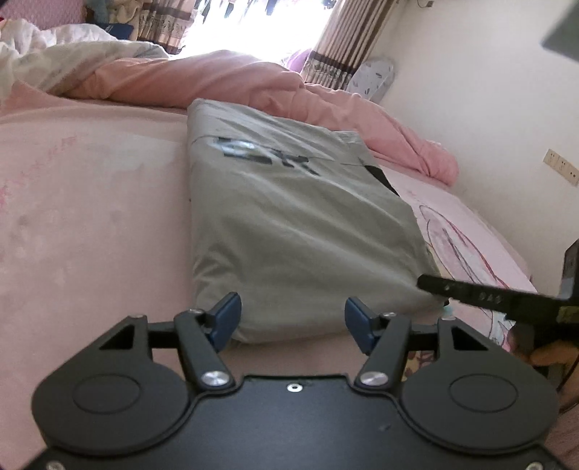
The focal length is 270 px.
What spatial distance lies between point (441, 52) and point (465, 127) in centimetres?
77.2

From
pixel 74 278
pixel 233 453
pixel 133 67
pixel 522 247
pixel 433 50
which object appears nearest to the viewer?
pixel 233 453

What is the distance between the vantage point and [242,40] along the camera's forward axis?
7.676 feet

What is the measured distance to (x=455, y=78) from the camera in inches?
58.16

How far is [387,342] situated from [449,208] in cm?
67.3

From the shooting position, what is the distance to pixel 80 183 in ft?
0.595

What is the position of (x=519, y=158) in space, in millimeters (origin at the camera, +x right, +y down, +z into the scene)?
(1277, -441, 1090)

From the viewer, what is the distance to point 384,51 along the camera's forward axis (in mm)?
2145

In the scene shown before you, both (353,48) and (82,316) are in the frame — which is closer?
(82,316)

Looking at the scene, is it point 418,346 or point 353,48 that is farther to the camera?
point 353,48

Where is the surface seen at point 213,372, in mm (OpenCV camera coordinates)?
(-22, 36, 62)

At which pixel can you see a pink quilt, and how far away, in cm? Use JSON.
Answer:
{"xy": [253, 83], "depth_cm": 61.0}

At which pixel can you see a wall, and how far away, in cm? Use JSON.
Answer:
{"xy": [489, 109], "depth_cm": 125.7}

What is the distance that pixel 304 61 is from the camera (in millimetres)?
2117

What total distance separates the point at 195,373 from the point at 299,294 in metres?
0.104

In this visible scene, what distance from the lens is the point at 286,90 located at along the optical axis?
68.9 centimetres

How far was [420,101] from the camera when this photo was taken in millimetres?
1794

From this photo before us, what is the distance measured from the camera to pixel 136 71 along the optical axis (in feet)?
1.456

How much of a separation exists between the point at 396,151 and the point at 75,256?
95.8 cm

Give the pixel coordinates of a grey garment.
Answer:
(290, 224)
